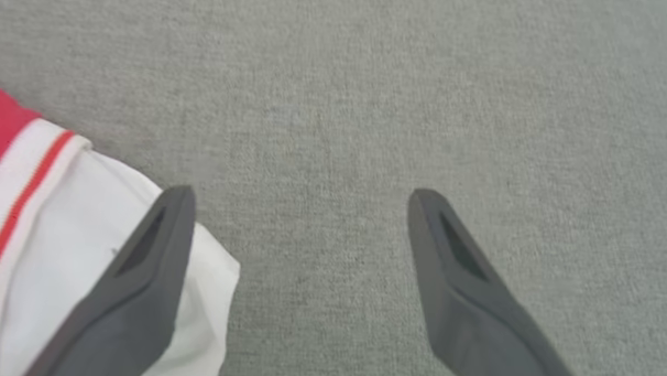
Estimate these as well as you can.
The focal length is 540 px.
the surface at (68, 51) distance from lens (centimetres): 21.5
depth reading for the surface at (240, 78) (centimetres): 22.6
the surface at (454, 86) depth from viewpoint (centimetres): 24.9
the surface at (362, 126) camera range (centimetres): 22.9
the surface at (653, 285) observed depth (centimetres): 23.2
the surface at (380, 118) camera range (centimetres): 23.2
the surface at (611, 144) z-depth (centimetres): 25.7
